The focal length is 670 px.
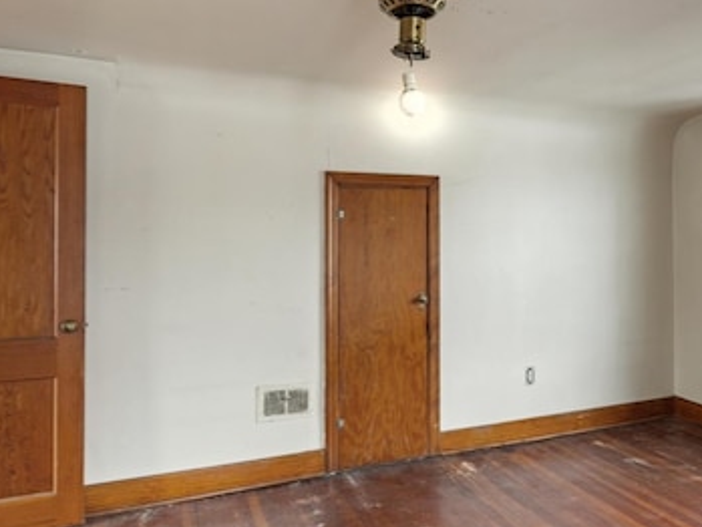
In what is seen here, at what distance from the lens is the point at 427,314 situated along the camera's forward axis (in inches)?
163

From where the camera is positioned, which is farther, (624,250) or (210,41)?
(624,250)

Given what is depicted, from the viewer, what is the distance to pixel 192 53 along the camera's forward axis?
10.9ft

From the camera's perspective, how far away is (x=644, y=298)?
15.8ft

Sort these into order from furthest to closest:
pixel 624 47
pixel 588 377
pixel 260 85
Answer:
1. pixel 588 377
2. pixel 260 85
3. pixel 624 47

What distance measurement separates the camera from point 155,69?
3.56m

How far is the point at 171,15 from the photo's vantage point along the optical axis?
2.86m

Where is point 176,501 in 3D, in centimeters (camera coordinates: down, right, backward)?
(127, -91, -356)

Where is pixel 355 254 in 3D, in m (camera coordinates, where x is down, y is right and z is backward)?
(-0.05, 0.04, -3.99)

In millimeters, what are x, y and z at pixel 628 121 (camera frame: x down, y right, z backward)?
(-1013, 1989, -4653)

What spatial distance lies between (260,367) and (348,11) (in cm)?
198

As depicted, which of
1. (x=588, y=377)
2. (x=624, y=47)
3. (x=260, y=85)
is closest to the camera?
(x=624, y=47)

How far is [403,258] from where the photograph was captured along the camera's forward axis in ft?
13.5

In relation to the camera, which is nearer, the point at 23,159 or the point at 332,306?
the point at 23,159

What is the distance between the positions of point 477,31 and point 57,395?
2.53 meters

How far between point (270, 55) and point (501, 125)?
170 centimetres

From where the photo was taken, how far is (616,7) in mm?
2590

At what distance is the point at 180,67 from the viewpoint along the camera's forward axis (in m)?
3.54

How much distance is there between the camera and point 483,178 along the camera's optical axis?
14.2 feet

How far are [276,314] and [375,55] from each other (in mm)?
1505

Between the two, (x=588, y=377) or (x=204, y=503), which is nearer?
(x=204, y=503)

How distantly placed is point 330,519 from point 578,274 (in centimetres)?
250

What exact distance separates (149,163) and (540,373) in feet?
9.11
